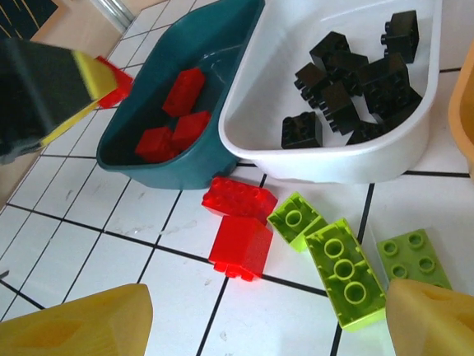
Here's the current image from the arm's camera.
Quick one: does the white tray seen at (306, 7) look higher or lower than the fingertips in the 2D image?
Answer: In the 2D image, the white tray seen at (306, 7) appears higher than the fingertips.
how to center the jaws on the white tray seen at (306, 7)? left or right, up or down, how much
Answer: I'd say 49 millimetres to the right and 83 millimetres up.
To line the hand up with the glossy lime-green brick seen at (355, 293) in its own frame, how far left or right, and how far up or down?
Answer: In gripper coordinates, pointing the fingers straight at the glossy lime-green brick seen at (355, 293) calls for a shift of 57 millimetres to the right and 79 millimetres down.
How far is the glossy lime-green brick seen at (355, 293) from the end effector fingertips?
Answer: 126 millimetres in a straight line.
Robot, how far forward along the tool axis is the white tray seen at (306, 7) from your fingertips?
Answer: Roughly 341 millimetres.
